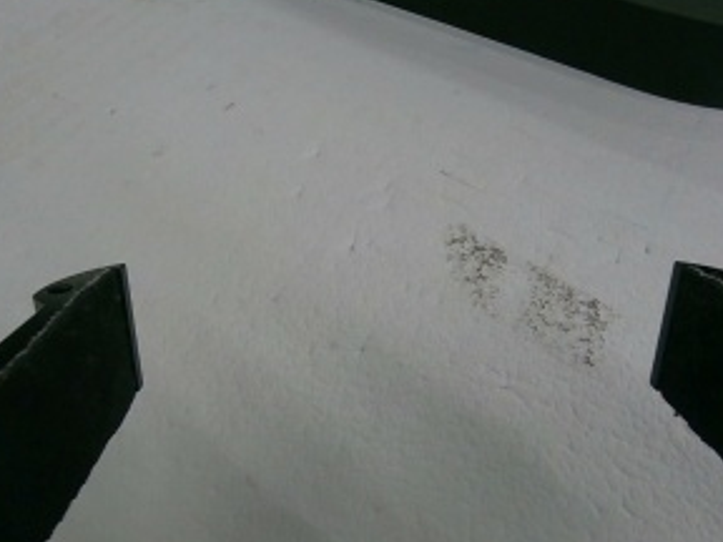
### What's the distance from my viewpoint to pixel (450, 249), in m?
0.164 metres

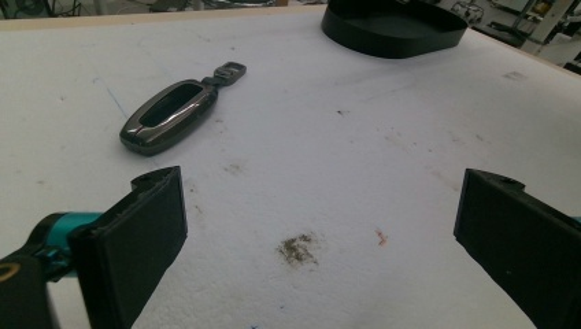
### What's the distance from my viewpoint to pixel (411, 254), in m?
0.181 metres

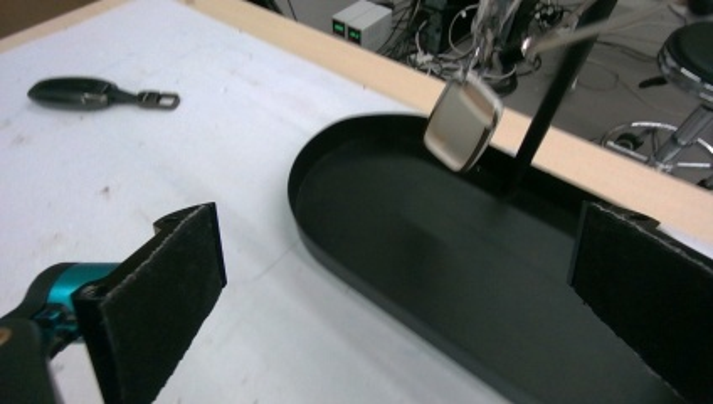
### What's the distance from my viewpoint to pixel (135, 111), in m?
0.372 metres

